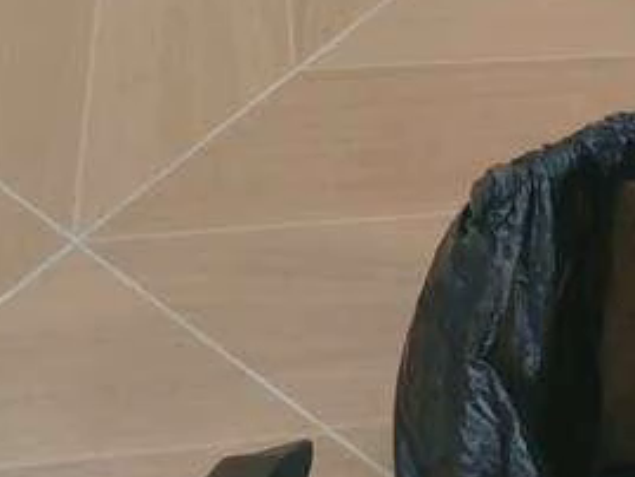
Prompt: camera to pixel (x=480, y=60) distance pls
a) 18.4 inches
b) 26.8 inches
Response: b

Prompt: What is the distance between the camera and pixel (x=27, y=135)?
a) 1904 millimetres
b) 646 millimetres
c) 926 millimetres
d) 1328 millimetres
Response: b

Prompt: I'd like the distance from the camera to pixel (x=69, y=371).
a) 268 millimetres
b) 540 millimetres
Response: b

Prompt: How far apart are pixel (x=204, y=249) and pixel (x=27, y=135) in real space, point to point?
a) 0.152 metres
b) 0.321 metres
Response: a

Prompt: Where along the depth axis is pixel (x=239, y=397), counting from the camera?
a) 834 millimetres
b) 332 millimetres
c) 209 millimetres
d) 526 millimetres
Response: d

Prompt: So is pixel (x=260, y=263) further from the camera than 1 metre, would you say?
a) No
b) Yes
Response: a

